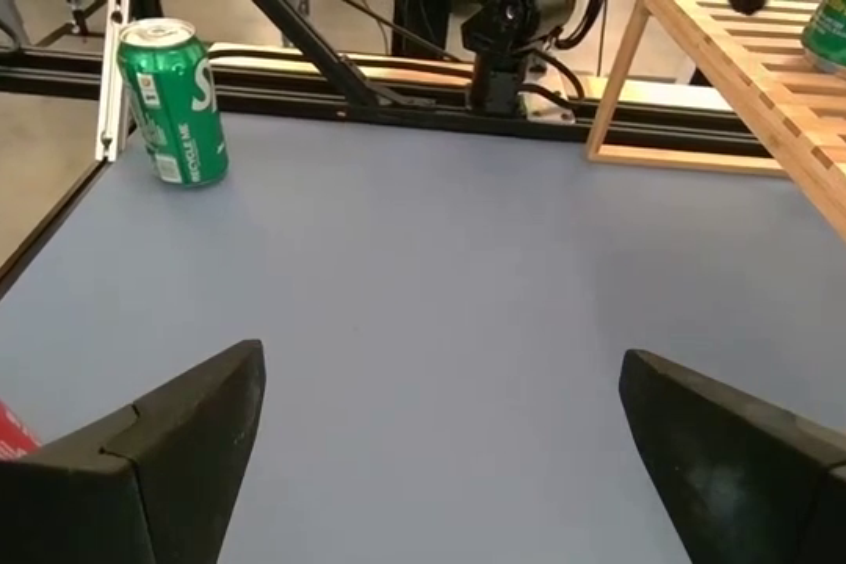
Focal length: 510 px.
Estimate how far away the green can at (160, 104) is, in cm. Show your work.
Physical size ≈ 6.4 cm
Edges: (131, 111), (214, 92)
Apparent size = sqrt((214 - 131)^2 + (111 - 92)^2) = 85 px
Depth = focal length * physical size / apparent size = 510 * 6.4 / 85 = 38.4 cm
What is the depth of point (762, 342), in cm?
36.8
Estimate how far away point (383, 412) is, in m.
0.307
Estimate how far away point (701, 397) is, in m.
0.082
